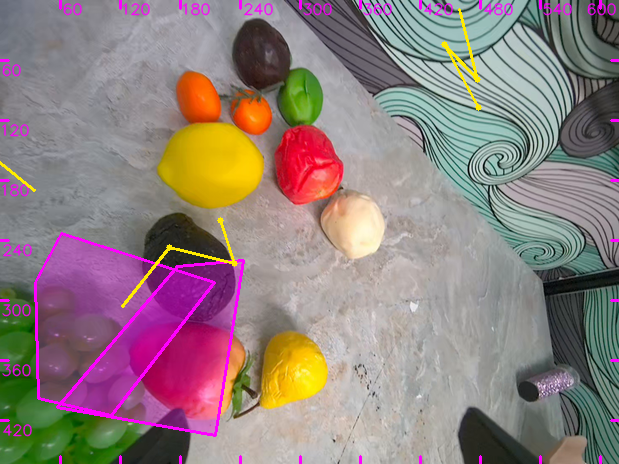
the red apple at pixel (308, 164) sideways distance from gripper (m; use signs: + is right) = -0.012
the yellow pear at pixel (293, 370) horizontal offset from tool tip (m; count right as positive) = -0.022
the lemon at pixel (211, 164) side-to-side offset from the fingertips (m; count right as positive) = -0.084
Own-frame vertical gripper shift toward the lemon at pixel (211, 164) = up
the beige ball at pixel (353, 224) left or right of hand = right
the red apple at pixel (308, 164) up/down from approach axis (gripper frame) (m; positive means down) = -0.041
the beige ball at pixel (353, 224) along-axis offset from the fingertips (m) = 0.220
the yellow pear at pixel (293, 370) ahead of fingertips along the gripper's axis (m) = 0.100
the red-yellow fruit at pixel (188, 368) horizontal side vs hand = left
